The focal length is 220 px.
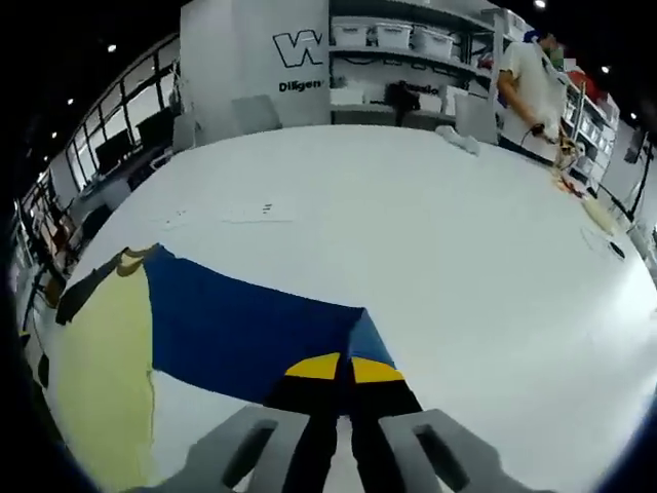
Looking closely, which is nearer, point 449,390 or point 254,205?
point 449,390

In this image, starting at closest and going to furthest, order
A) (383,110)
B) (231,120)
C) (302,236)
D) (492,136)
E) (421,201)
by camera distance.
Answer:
1. (302,236)
2. (421,201)
3. (492,136)
4. (383,110)
5. (231,120)

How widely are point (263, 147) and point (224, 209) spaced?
0.344 metres

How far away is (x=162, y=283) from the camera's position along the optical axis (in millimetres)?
214

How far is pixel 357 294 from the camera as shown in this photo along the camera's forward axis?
8.48 inches

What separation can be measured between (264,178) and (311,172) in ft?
0.328

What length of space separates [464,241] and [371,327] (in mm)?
182

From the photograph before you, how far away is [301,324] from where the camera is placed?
189 millimetres

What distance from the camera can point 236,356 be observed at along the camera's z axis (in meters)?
0.163

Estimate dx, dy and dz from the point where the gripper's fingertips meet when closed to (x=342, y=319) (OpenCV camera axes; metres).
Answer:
(-0.009, 0.002, 0.065)

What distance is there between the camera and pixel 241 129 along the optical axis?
4.489 ft

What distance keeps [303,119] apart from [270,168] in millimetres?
2052

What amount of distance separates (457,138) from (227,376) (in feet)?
2.711

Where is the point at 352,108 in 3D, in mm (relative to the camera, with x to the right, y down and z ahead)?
(102, -1210, 1460)

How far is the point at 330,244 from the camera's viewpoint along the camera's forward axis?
10.45 inches

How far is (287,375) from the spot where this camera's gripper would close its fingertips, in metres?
0.056

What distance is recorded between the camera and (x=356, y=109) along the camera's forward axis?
4.808ft

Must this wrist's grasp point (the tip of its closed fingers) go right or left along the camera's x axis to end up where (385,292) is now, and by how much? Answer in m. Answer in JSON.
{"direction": "right", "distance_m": 0.035}

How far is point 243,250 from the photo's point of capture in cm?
26.5

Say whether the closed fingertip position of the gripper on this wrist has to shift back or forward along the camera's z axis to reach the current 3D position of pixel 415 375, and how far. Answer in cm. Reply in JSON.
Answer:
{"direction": "forward", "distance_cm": 2.8}

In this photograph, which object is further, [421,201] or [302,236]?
[421,201]

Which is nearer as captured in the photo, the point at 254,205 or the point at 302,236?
the point at 302,236

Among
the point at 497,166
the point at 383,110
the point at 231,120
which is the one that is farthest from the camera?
the point at 231,120

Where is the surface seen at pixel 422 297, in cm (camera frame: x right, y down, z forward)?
(8.4, 4.1, 20.9)

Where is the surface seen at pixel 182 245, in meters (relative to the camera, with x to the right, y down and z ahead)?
(-0.251, -0.018, 0.278)

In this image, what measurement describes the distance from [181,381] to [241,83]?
2583 millimetres

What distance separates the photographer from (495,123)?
3.867 ft
